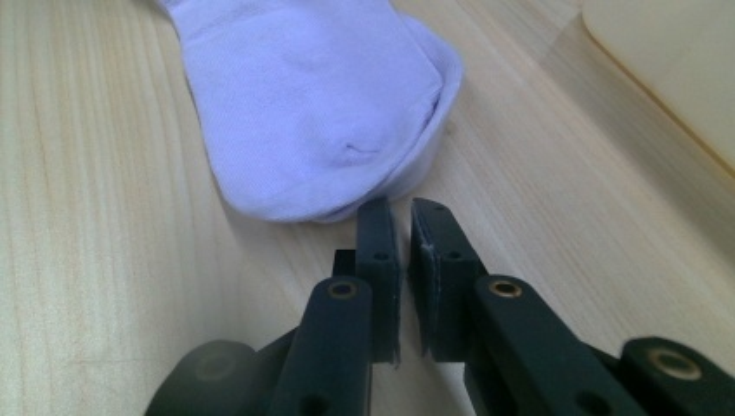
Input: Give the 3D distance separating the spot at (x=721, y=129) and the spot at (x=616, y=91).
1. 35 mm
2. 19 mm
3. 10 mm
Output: 1
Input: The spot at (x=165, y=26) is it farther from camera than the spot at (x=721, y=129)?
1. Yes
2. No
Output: 1
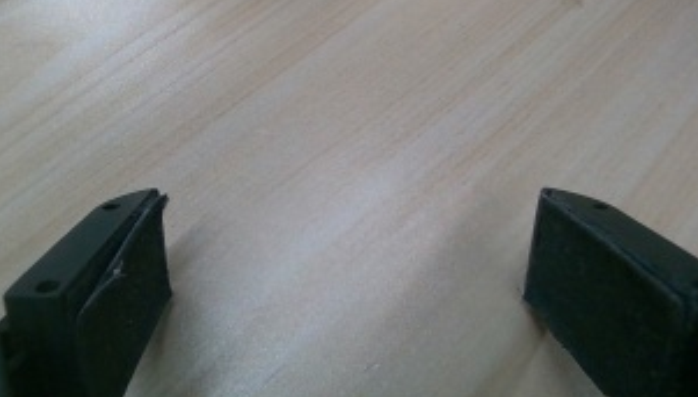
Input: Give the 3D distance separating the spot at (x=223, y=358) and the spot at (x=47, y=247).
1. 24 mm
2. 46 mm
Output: 2
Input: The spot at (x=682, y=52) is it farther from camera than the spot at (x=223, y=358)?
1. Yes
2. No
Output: 1
